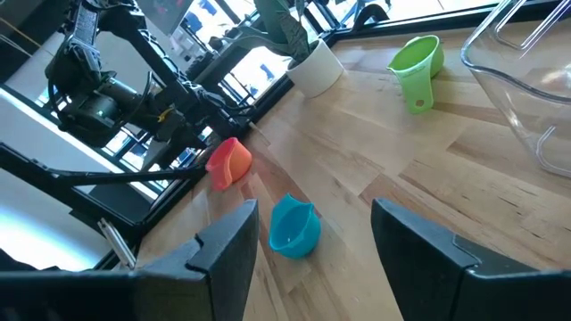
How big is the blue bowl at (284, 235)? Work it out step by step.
Actual span ≈ 6.2 cm
Opposite edges: (282, 255), (304, 203)
Apparent span = √((304 - 282)² + (255 - 203)²) = 56 px
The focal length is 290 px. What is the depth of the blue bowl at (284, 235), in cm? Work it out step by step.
Distance from the camera = focal length × actual span / apparent span = 290 × 6.2 / 56 = 32.1 cm
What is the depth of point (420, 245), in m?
0.073
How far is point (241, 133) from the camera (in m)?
0.739
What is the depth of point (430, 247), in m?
0.069
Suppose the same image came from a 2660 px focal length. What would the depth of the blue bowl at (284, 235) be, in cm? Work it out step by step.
Distance from the camera = focal length × actual span / apparent span = 2660 × 6.2 / 56 = 294.5 cm
